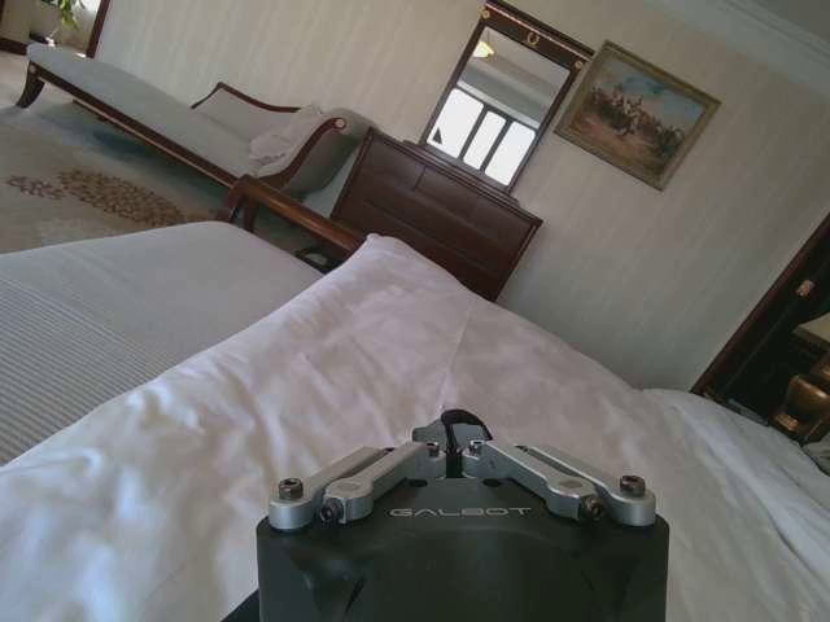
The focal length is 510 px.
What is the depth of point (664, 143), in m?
3.110
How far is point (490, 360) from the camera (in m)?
1.041
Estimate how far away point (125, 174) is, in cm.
278.8
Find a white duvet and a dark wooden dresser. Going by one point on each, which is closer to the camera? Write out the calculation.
White duvet: at (131, 512), depth ≈ 35.5 cm
Dark wooden dresser: at (402, 193), depth ≈ 296.2 cm
Depths: 35.5 < 296.2
Closer: white duvet
